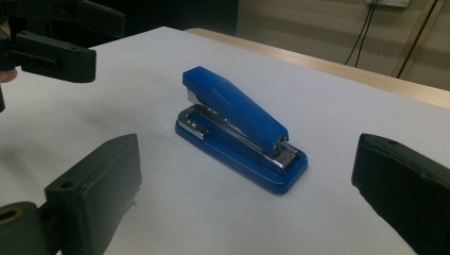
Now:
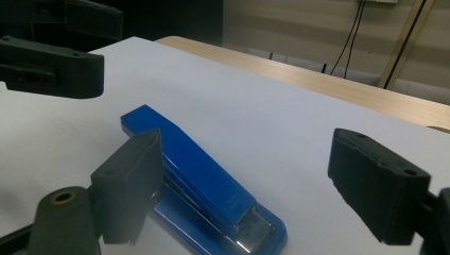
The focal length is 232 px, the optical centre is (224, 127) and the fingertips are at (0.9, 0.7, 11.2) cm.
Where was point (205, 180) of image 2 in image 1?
[250, 115]
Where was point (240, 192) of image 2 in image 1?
[276, 125]
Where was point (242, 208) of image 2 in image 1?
[278, 134]
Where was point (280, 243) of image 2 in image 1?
[303, 166]
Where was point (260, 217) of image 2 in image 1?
[288, 146]
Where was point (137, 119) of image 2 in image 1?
[196, 74]
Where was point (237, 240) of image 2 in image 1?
[273, 158]
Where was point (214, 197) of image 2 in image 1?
[258, 126]
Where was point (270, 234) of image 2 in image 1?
[296, 158]
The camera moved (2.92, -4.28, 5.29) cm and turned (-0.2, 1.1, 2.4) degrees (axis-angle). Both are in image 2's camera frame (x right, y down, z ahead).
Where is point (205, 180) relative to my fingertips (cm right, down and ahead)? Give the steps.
Match in image 1: (250, 115)
Lens distortion: small
With the camera's turn undone = (250, 115) rotated by (0.2, -1.1, -2.4) degrees = (245, 113)
Disparity in y = 113 − 180 = -67 px
Pixels from centre = 113 − 127 = -14 px
Depth = (focal length × move down − pixels from centre × move ahead) / disparity = (232 × (-4.28) − (-14) × 5.29) / (-67) = (-992.96 − (-74.06)) / (-67) = -918.9 / (-67) = 13.7 cm
Right of the camera = (x − centre x) × depth / focal length = (205 − 224) × 13.7 / 232 = -1.1 cm
Down from the camera = (y − centre y) × depth / focal length = (180 − 127) × 13.7 / 232 = 3.1 cm
Offset = (right, down, depth) − fingertips = (-1.1, 3.1, 13.7) − (0.9, 0.7, 11.2) = (-2.0, 2.4, 2.5) cm
Between the fingers? no
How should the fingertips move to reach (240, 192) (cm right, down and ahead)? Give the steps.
Match in image 1: (276, 125)
Lens distortion: small
With the camera's turn undone = (276, 125) rotated by (0.2, -1.1, -2.4) degrees = (271, 122)
Disparity in y = 122 − 192 = -70 px
Pixels from centre = 122 − 127 = -5 px
Depth = (focal length × move down − pixels from centre × move ahead) / disparity = (232 × (-4.28) − (-5) × 5.29) / (-70) = (-992.96 − (-26.45)) / (-70) = -966.51 / (-70) = 13.8 cm
Right of the camera = (x − centre x) × depth / focal length = (240 − 224) × 13.8 / 232 = 1.0 cm
Down from the camera = (y − centre y) × depth / focal length = (192 − 127) × 13.8 / 232 = 3.9 cm
Offset = (right, down, depth) − fingertips = (1.0, 3.9, 13.8) − (0.9, 0.7, 11.2) = (0.1, 3.2, 2.6) cm
Between the fingers? no
